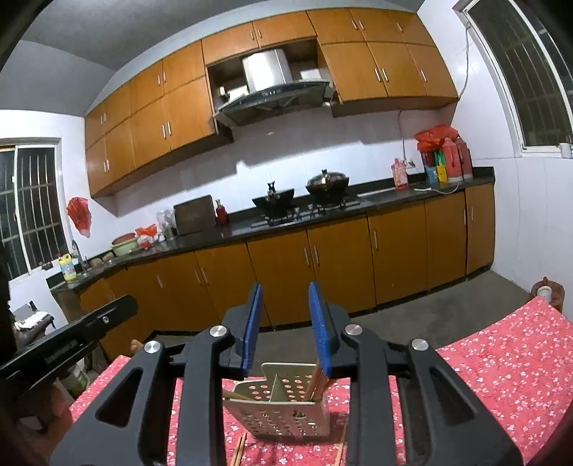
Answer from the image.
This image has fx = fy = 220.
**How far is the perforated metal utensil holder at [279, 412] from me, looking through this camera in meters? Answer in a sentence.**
The distance between the lens and the perforated metal utensil holder at [279, 412] is 0.20 m.

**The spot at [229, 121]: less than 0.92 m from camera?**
nope

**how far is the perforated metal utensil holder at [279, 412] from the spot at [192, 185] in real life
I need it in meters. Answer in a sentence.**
Between the spot at [192, 185] and the perforated metal utensil holder at [279, 412], the distance is 2.04 m.

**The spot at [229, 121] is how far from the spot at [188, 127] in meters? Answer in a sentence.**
A string stretched from the spot at [188, 127] to the spot at [229, 121] would measure 0.33 m.

